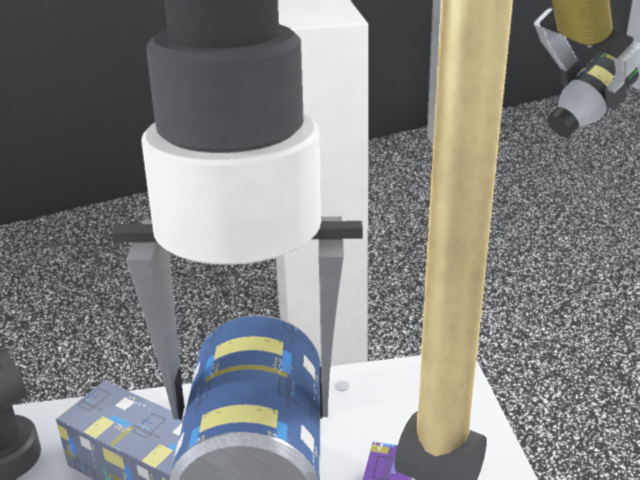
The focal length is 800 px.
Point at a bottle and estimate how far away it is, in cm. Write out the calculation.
Location: (586, 96)
Edges: (571, 81), (603, 114)
Span in the image = √((603 − 571)² + (114 − 81)²) = 46 px
True span ≈ 4.6 cm
Distance from the camera = focal length × true span ÷ span in the image = 800 × 4.6 ÷ 46 = 80.0 cm
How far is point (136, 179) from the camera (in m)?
3.170
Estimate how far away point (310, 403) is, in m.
0.424
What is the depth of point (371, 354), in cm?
228.6
